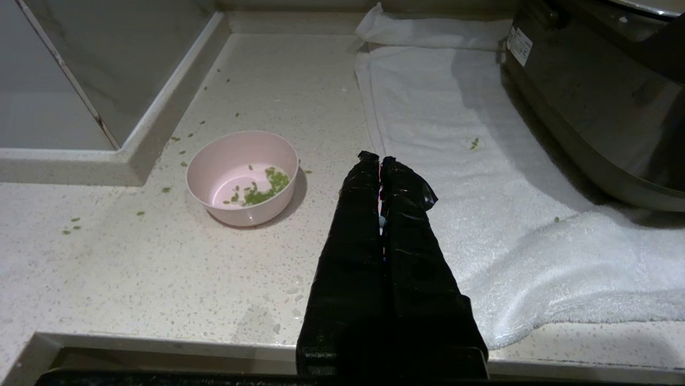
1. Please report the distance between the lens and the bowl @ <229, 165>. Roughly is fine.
42 cm
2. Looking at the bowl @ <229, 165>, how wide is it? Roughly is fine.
12 cm
